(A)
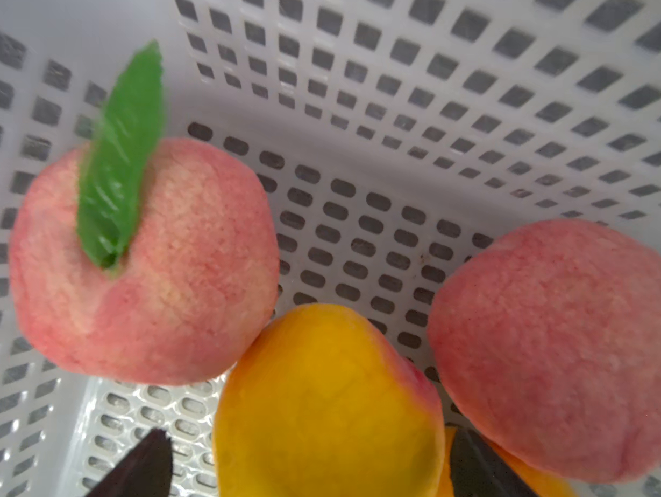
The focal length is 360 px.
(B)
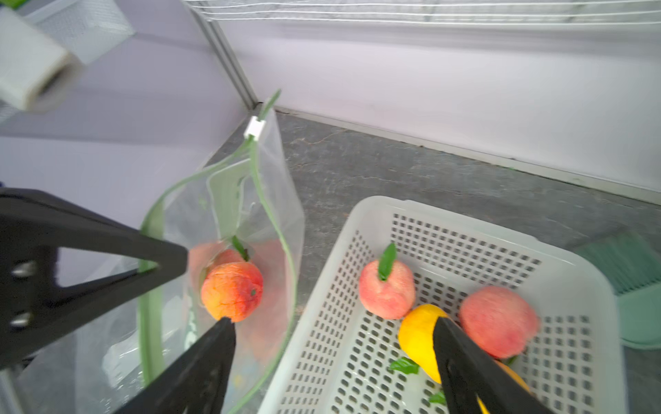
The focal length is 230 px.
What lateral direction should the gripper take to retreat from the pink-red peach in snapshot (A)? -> Right
